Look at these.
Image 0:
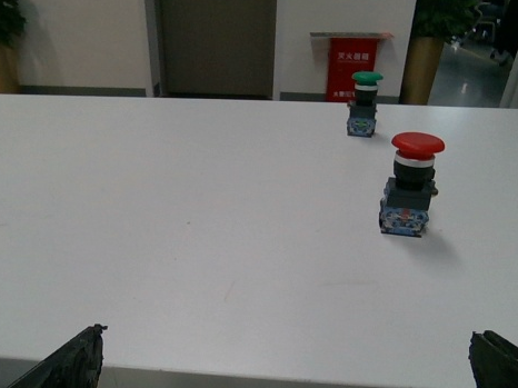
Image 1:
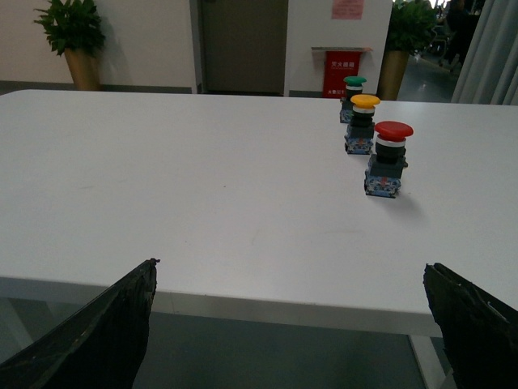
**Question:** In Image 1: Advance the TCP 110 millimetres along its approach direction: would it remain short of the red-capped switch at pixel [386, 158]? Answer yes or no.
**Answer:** Yes.

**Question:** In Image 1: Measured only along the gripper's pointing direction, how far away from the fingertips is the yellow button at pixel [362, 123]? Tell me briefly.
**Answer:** About 352 millimetres along the axis.

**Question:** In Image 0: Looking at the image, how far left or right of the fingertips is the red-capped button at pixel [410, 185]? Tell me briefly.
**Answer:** About 117 millimetres right.

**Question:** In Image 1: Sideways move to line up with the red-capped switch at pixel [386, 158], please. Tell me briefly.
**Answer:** My estimate is 122 millimetres right.

